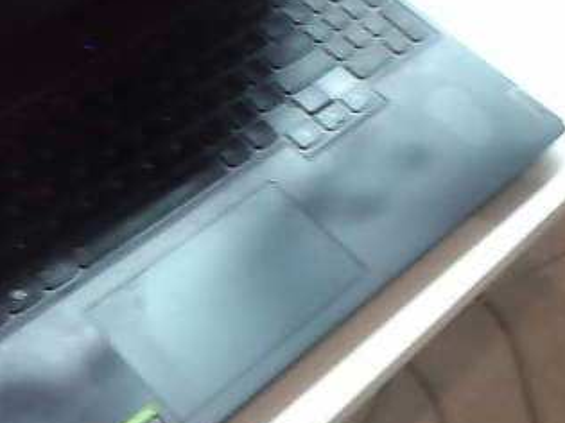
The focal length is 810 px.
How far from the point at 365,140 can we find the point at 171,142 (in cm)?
10.8

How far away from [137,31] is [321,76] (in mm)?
113

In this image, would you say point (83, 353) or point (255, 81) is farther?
point (255, 81)

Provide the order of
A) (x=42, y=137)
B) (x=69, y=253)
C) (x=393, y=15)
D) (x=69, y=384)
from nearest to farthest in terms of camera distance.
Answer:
(x=69, y=384) → (x=69, y=253) → (x=42, y=137) → (x=393, y=15)

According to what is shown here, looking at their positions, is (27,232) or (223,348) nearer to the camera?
(223,348)

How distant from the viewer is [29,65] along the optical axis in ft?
1.577

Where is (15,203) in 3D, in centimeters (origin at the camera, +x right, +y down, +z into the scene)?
(-13.6, -0.4, 43.4)

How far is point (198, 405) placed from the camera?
0.376 meters

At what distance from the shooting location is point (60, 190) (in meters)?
0.439

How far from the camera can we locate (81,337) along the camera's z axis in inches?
15.51

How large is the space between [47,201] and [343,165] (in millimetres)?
157

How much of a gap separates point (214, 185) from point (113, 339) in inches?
3.93

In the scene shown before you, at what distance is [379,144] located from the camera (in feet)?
1.513

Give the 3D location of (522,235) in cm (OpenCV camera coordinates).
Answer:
(13.5, 1.3, 44.9)

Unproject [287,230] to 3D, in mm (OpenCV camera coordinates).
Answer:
(3, 10, 429)

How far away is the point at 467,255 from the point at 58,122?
0.774ft

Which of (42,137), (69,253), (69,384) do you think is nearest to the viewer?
(69,384)

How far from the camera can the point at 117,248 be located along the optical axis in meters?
0.421

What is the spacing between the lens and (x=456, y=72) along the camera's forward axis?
0.492 m

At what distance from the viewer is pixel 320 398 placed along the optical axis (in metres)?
0.395

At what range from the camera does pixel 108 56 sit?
49.1cm

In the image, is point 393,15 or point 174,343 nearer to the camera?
point 174,343

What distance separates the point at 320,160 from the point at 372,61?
81 millimetres
